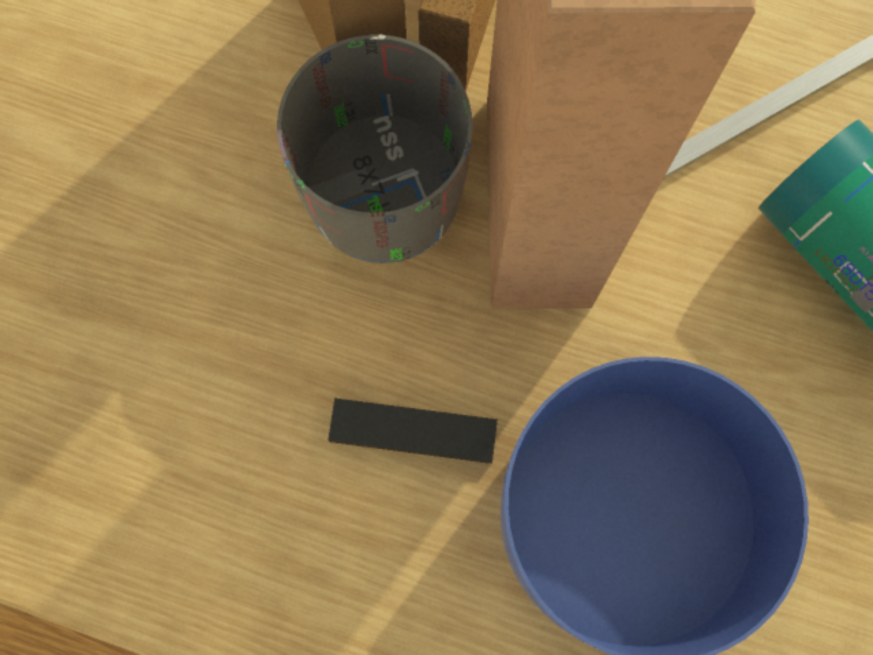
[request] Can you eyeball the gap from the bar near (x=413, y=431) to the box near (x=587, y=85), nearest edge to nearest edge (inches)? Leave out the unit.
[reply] 1.9
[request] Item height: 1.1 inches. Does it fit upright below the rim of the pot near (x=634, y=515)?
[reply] Yep
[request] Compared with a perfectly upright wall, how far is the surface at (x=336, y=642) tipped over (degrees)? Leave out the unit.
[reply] 90
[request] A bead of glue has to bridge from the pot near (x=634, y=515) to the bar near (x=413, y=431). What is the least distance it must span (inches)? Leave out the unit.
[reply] 0.3
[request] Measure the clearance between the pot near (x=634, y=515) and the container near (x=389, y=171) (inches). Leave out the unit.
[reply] 3.3
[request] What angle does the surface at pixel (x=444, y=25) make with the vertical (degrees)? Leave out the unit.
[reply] 1
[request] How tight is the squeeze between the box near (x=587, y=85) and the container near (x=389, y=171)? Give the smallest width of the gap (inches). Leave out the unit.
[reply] 0.4
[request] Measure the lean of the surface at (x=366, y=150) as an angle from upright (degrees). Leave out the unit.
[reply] 90
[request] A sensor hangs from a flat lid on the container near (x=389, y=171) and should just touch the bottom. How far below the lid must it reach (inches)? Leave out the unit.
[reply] 2.5
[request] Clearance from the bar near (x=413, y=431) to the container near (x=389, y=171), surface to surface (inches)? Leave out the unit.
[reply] 2.4
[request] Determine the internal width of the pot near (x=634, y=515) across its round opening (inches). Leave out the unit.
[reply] 4.1
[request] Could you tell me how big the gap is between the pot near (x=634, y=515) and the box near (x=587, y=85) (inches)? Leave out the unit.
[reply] 1.4
